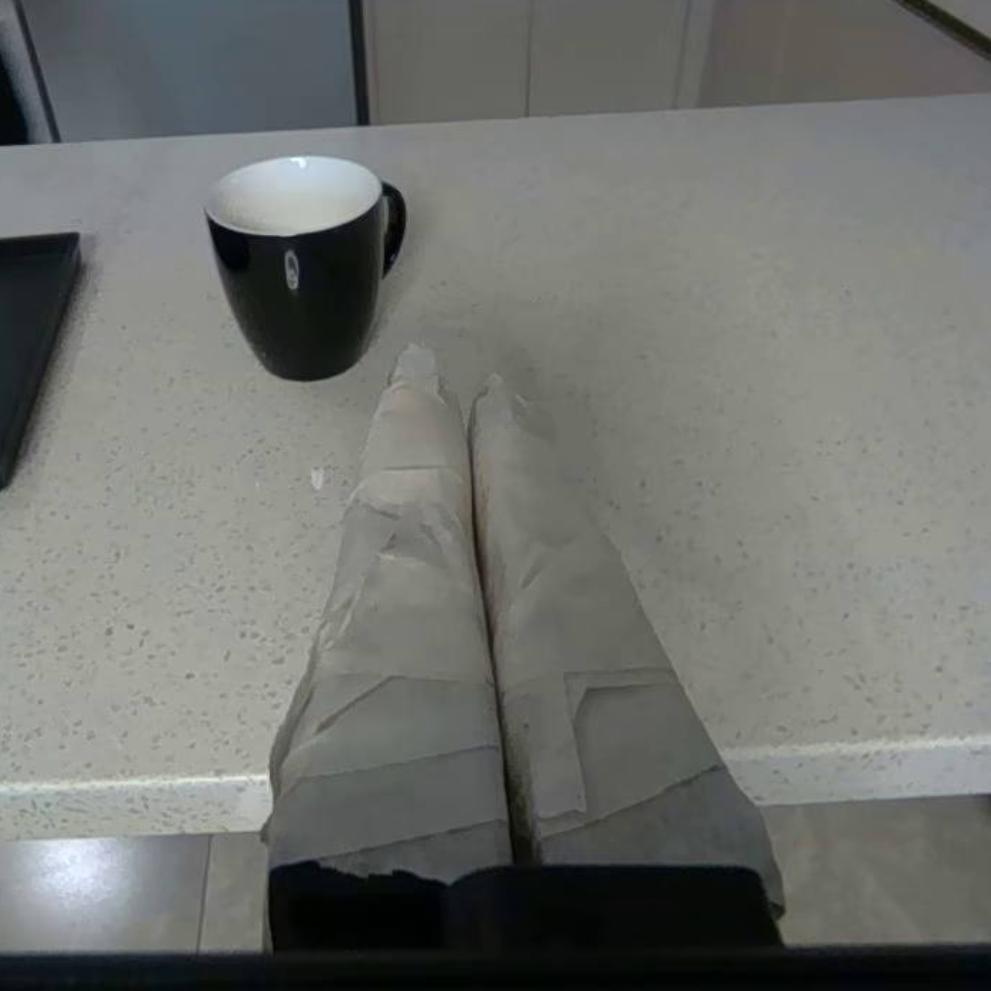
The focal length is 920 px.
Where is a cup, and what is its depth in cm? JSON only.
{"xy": [304, 263], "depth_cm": 44.1}
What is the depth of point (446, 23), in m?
1.86
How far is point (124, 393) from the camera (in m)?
0.51
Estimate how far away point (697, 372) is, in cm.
50.0
